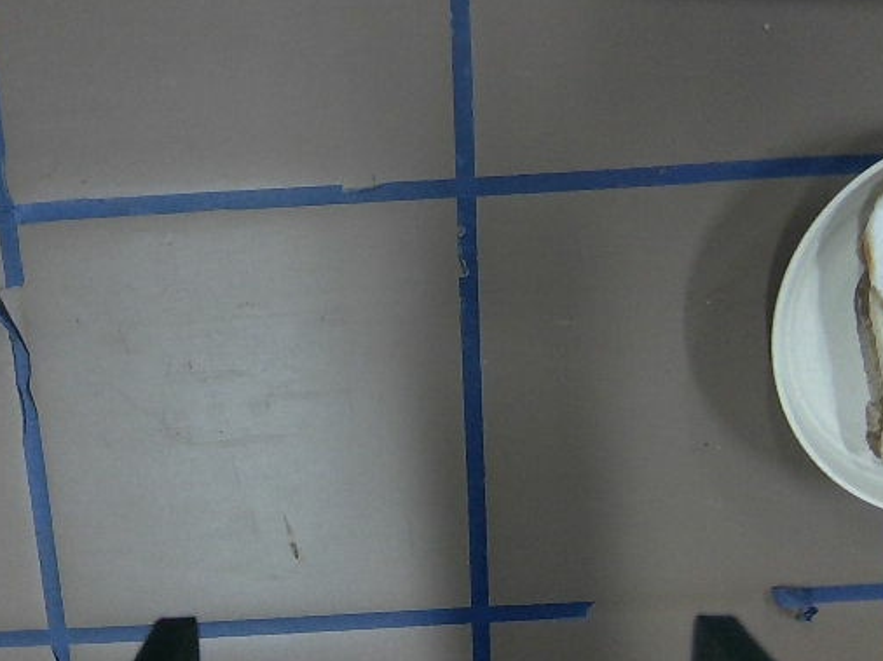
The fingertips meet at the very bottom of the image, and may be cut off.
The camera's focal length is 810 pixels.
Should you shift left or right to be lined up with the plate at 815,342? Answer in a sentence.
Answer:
To grasp the plate at 815,342, the jaws have to slide right.
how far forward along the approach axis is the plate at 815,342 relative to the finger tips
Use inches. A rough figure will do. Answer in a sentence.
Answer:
To be level with the plate at 815,342, the gripper must still advance 11 in.
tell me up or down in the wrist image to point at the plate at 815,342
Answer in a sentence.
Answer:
To aim directly at the plate at 815,342, the end effector must shift, in its own camera frame, up.
